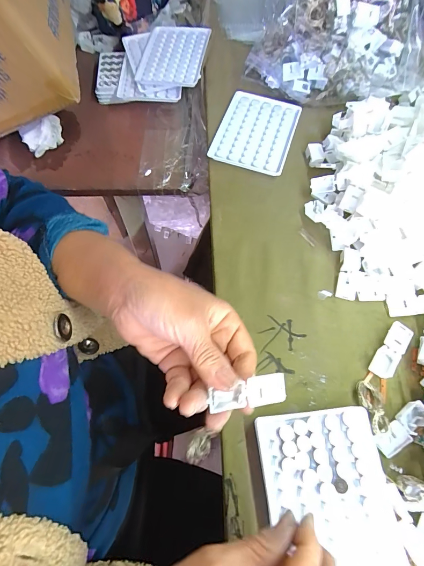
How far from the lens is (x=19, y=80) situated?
0.353 meters

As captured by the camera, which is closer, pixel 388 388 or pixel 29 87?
pixel 388 388

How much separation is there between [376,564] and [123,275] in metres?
0.284

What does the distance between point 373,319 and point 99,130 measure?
45.8 cm

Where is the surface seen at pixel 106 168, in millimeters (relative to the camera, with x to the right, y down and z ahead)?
(-149, -162, 447)

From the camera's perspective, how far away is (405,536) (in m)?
0.244

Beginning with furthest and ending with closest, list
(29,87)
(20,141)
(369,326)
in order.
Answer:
(20,141), (29,87), (369,326)

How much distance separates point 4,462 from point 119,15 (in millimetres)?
602

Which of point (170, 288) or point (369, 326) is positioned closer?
point (170, 288)

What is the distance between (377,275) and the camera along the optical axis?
322mm

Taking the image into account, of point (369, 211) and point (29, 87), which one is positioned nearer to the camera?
point (369, 211)

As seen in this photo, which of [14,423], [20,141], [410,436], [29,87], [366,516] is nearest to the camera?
[14,423]

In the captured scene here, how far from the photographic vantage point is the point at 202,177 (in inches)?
17.23

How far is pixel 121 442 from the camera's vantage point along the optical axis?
33.9 cm

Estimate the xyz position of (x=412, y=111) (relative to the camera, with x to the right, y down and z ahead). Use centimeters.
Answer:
(24.5, -20.8, 38.4)

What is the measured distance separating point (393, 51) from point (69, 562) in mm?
624

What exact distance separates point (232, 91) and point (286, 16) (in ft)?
0.358

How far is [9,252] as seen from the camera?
0.788 feet

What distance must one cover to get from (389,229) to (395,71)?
0.850 feet

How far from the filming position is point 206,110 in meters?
0.459

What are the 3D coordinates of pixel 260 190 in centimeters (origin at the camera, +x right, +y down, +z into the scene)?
(5.8, -11.1, 37.9)

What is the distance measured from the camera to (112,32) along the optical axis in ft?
1.672

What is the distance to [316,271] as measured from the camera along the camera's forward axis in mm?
337
